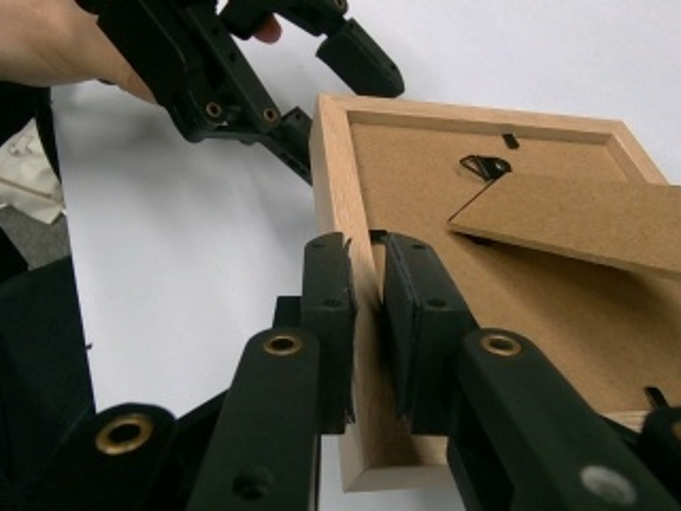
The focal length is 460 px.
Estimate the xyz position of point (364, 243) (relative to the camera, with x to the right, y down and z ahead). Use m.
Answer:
(0.006, -0.003, 0.110)

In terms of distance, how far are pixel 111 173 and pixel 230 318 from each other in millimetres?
119

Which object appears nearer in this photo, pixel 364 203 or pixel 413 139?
pixel 364 203

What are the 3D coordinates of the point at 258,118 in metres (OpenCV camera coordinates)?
(-0.030, -0.049, 0.165)

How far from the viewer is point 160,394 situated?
175 millimetres

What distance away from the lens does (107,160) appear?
251 mm

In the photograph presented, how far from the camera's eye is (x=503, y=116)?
0.169 meters

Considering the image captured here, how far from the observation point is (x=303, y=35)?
29.5 cm

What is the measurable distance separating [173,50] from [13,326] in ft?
0.756

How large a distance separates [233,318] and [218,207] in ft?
0.202

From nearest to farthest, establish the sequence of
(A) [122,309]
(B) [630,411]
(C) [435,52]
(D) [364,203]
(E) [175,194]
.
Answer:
(B) [630,411], (D) [364,203], (A) [122,309], (E) [175,194], (C) [435,52]

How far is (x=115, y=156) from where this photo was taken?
25.2cm

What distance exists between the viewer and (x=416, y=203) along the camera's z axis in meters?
0.136

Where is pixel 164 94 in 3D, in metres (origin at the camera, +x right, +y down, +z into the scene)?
(-0.060, -0.055, 0.155)

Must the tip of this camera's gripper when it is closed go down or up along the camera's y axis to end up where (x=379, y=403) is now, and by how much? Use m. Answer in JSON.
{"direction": "down", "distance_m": 0.021}

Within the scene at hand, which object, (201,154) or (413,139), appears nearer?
(413,139)

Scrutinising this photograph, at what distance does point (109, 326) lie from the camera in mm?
194

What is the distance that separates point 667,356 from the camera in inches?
4.41

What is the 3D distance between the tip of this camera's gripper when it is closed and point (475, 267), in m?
0.032

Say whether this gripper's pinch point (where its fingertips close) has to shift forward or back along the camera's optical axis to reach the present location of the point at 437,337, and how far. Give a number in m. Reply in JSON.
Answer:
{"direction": "back", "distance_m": 0.040}

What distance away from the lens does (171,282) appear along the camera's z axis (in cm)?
20.3

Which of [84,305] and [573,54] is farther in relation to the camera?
[573,54]

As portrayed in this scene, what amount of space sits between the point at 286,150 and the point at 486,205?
8.3 cm

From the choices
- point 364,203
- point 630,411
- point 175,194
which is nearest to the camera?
point 630,411

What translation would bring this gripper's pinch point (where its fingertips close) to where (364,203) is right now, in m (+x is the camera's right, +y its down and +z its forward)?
(0.002, -0.021, 0.019)
